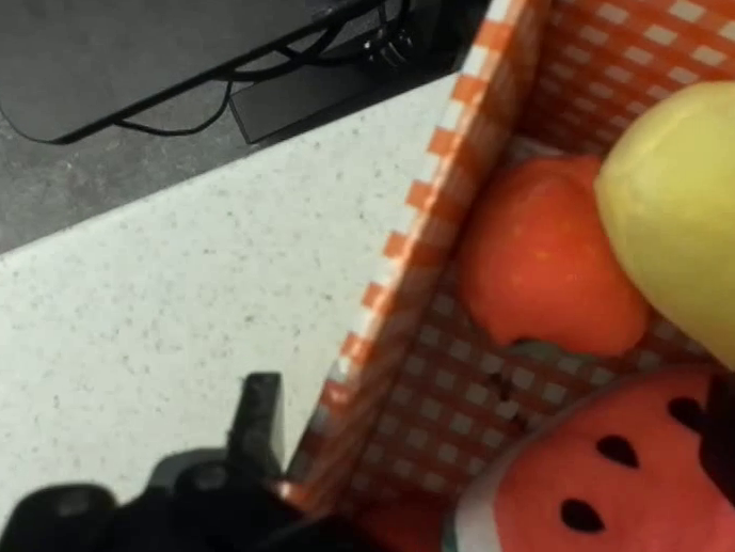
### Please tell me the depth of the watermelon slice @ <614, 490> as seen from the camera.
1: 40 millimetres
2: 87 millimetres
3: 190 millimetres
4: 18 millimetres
3

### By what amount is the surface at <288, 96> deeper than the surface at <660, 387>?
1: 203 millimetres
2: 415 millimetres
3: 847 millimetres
3

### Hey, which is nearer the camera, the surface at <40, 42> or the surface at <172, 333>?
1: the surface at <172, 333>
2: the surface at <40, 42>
1

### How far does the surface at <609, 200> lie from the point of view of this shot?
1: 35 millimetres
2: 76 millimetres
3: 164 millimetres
3

